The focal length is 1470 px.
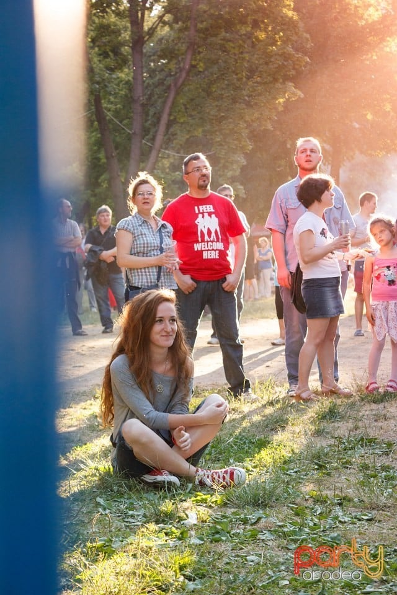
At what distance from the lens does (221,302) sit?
39.8 ft

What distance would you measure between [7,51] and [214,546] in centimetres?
374

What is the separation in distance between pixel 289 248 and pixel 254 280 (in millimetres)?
29992

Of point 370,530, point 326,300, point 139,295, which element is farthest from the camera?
point 326,300

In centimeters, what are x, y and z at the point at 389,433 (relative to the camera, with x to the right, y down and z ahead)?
(125, 89, 961)

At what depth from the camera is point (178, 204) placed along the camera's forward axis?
39.1 ft

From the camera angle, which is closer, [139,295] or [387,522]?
[387,522]

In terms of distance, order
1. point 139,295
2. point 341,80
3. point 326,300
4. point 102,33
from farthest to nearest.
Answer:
point 341,80 → point 102,33 → point 326,300 → point 139,295

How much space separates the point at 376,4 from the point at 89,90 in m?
15.5

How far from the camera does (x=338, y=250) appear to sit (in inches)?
507

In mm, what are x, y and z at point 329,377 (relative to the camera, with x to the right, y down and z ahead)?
(1068, 652, 12007)

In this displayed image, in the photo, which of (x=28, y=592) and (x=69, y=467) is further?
(x=69, y=467)

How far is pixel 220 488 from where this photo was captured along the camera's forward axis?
24.2ft

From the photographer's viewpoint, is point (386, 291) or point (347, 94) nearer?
point (386, 291)

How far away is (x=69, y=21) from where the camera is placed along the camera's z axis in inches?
103

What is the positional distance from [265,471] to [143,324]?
3.45ft

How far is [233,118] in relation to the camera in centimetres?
3838

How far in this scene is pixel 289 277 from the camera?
12315 mm

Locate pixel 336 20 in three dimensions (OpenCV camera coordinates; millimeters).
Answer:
(4246, -8522, 45179)

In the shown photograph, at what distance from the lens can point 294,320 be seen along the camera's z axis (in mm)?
12747

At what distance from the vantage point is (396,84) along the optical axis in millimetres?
48166

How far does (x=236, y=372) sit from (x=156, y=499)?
5.55 meters

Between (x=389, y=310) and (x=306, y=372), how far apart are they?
130 cm
